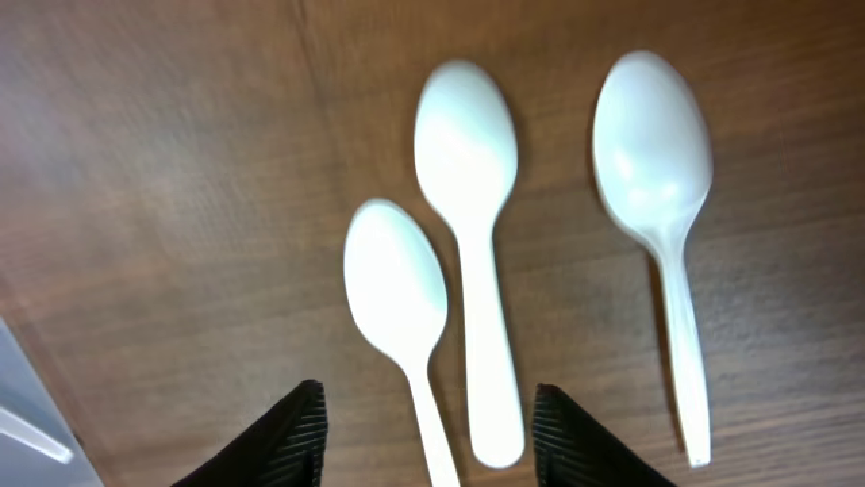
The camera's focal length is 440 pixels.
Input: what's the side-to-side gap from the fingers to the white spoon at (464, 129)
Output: Right: 1 centimeter
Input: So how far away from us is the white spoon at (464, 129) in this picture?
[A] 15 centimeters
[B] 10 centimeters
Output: [A]
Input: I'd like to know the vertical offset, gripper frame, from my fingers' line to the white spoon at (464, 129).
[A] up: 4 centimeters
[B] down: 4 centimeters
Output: [A]
